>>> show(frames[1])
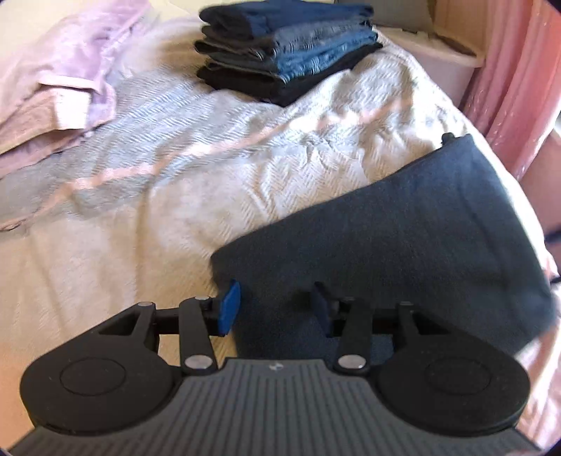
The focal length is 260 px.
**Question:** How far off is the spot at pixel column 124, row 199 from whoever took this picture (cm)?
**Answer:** Depth: 27.9 cm.

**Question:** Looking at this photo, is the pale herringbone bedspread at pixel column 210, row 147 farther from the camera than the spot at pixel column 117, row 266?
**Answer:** Yes.

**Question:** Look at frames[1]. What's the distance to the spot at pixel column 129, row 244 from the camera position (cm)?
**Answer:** 24.9 cm or so.

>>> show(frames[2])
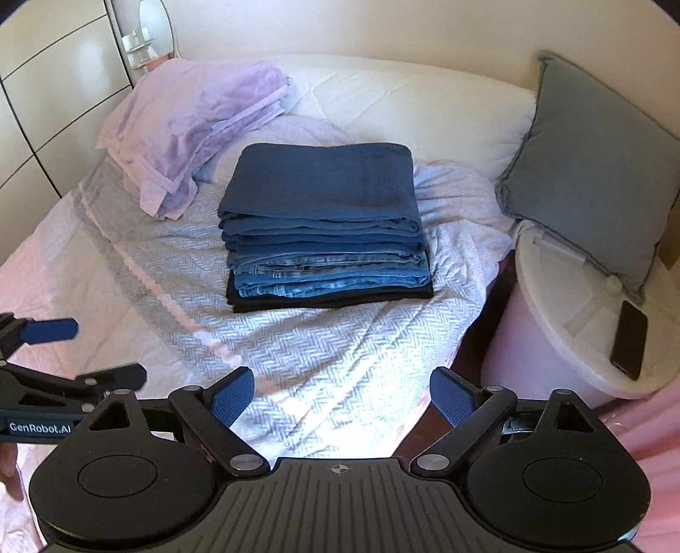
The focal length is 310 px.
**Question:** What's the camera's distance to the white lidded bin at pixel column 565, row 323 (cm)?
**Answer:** It's roughly 43.4 cm from the lens.

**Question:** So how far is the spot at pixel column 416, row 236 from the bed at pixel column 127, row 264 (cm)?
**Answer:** About 61.6 cm.

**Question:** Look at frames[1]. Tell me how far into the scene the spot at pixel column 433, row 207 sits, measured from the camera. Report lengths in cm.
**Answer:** 17.7 cm or so.

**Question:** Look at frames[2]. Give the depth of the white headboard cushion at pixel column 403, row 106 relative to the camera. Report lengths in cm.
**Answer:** Somewhere near 60.8 cm.

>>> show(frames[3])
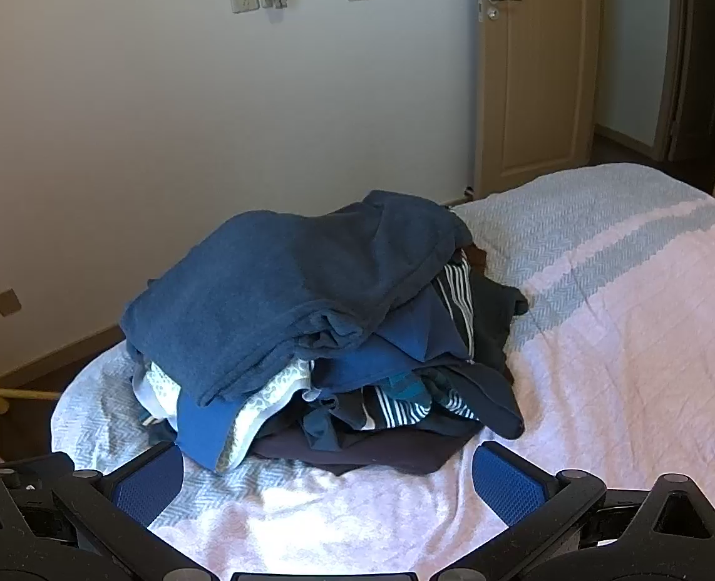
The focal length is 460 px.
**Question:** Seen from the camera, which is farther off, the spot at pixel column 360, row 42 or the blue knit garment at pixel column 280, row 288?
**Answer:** The spot at pixel column 360, row 42.

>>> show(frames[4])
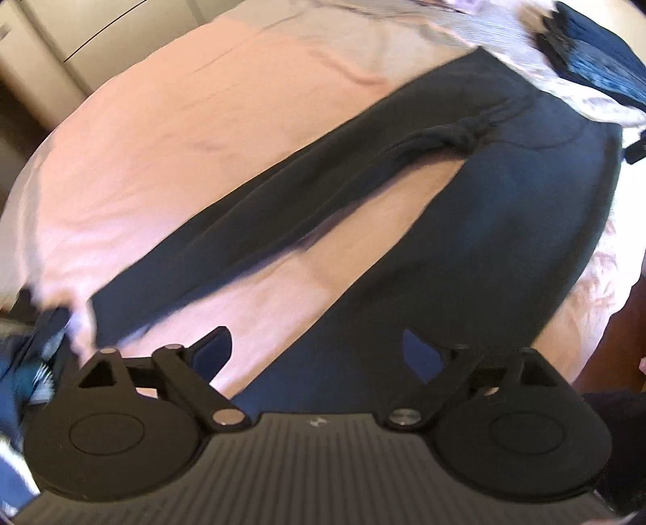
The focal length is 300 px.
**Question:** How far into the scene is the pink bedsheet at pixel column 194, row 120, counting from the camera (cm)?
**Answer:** 54.1 cm or so.

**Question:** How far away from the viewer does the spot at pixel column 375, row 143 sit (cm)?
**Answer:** About 40.2 cm.

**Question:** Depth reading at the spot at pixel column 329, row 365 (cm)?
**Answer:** It's roughly 28.9 cm from the lens.

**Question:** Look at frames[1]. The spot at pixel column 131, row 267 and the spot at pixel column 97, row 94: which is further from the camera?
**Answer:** The spot at pixel column 97, row 94 is deeper.

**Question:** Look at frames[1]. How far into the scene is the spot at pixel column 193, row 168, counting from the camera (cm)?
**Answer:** The camera is 29.0 cm from the spot at pixel column 193, row 168.

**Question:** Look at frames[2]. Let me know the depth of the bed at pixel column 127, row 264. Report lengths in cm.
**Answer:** I'd estimate 61.6 cm.

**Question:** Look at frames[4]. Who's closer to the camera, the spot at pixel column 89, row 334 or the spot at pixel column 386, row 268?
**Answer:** The spot at pixel column 386, row 268 is closer.

